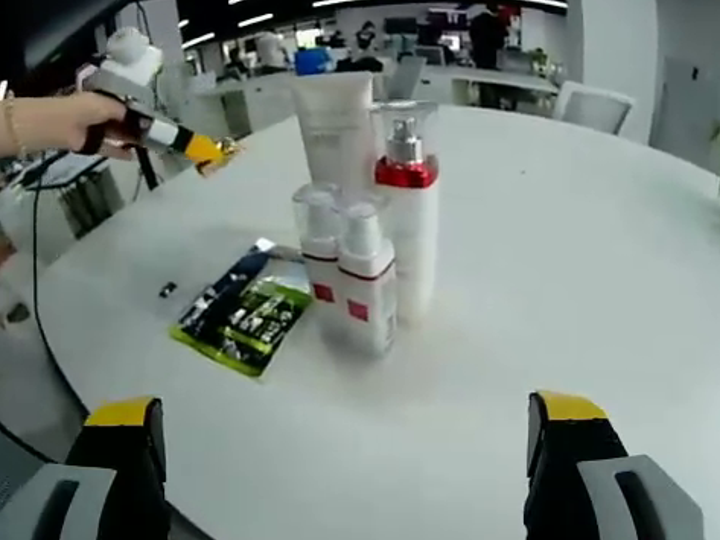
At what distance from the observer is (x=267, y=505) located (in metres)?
0.152

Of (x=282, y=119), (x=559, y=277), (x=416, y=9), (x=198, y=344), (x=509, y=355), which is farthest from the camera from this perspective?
(x=416, y=9)

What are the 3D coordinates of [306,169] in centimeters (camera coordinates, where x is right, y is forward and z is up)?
(-9.6, 56.4, 18.3)

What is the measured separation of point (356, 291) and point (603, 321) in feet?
0.774

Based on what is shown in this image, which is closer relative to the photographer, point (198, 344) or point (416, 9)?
point (198, 344)

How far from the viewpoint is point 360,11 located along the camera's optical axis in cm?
395.9

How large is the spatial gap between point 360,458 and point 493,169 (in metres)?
0.497

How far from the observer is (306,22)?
162.98 inches

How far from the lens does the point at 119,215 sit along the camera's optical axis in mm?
522

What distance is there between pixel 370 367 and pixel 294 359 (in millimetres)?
60

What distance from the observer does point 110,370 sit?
23.0cm

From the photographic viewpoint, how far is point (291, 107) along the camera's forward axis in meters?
2.536

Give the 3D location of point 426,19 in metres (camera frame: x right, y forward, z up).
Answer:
(1.072, 3.728, 3.782)

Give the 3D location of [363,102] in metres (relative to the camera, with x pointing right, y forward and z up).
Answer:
(0.003, 0.188, 0.107)

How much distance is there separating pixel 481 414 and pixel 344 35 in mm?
5672

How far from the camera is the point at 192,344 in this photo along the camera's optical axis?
0.256 meters

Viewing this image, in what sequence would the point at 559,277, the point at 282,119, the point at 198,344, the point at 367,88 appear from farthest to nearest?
1. the point at 282,119
2. the point at 559,277
3. the point at 198,344
4. the point at 367,88

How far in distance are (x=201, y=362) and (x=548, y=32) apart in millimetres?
5159

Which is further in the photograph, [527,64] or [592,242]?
[527,64]

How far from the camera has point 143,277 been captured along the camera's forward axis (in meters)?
0.344

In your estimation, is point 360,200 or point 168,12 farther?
point 168,12

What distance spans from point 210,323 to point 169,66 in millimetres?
4197

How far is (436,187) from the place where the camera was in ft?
0.660
